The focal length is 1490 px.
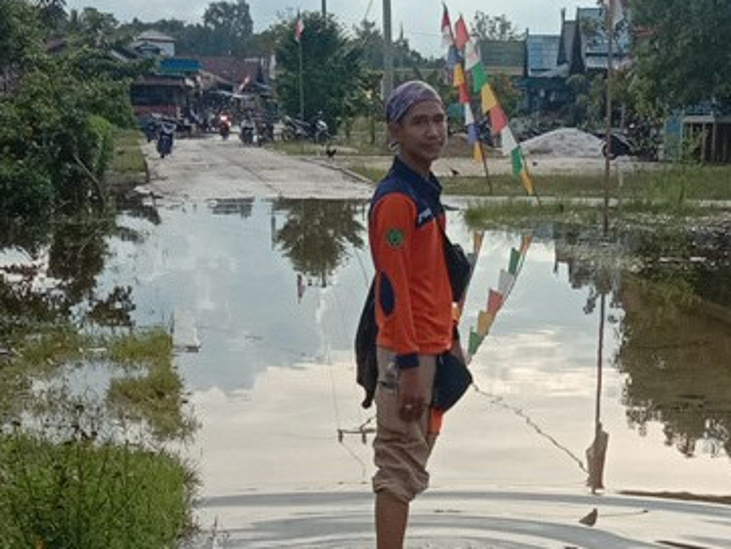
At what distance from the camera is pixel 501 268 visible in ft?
53.4

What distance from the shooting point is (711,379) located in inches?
375

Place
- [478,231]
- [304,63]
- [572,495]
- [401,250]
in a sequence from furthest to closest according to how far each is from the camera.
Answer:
[304,63] > [478,231] > [572,495] > [401,250]

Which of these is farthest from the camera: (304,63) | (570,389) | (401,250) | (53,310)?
(304,63)

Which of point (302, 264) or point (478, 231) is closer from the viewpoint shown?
point (302, 264)

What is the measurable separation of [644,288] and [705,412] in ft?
18.4

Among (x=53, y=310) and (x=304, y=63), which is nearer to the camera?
(x=53, y=310)

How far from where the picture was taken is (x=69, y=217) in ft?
75.1

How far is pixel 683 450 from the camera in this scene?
7.66m

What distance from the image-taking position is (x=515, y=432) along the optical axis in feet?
26.8

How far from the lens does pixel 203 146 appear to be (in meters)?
56.3

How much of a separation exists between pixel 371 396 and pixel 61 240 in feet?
47.3

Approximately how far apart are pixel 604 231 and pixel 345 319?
6500 millimetres

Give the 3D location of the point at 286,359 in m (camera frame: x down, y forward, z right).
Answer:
(0.60, 10.60, -0.54)

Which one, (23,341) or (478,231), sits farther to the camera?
(478,231)

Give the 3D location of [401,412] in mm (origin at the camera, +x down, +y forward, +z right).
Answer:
(490, 5306, 132)

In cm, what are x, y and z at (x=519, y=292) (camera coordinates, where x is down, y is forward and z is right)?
(17, 1425, 148)

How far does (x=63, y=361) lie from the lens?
9970mm

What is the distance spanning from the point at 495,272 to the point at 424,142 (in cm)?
1075

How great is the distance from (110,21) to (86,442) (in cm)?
5298

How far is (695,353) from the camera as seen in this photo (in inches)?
414

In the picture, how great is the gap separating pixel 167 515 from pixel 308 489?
3.80 feet

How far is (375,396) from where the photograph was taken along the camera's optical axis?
547cm
